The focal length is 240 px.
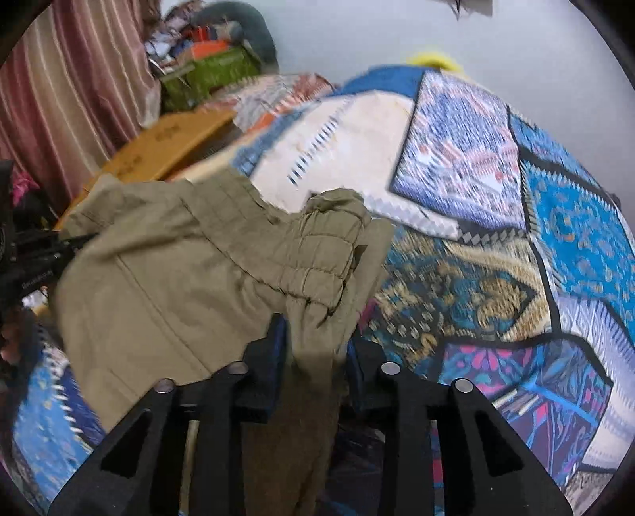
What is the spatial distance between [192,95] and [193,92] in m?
0.02

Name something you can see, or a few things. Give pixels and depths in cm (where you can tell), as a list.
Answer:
- bedspread (516, 238): 15.7 cm
- elastic waistband (318, 254): 12.7 cm
- striped curtain (79, 79)
- pants (167, 278): 12.9 cm

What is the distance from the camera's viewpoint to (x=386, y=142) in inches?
10.52

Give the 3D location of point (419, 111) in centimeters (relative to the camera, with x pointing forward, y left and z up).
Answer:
(28.0, -15.9, 22.0)

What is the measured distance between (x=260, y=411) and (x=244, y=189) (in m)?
0.14

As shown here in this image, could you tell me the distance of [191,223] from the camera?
147 mm

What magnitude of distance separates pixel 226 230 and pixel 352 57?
1.30 m

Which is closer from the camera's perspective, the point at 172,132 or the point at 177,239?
the point at 177,239

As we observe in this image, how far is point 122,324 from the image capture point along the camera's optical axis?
0.366 feet

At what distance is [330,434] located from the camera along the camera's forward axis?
0.304 feet

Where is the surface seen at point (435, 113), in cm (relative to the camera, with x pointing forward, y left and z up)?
(27.3, -18.3, 21.8)

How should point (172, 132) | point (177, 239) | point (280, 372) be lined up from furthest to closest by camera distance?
1. point (172, 132)
2. point (177, 239)
3. point (280, 372)

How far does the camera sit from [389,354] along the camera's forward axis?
13.7cm

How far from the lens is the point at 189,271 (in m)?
0.13

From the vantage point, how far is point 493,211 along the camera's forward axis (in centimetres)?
21.5

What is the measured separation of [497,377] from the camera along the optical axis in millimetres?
85

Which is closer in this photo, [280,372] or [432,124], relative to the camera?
[280,372]

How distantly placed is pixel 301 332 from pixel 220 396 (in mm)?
53
